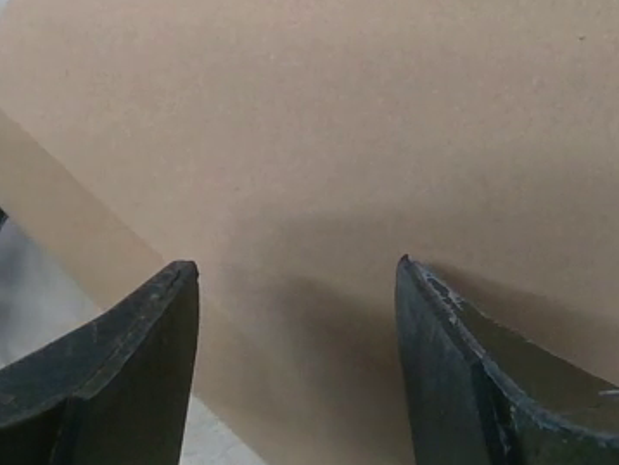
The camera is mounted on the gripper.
Is the box at (x=393, y=63) less than 0.029m from the gripper's fingertips?

No

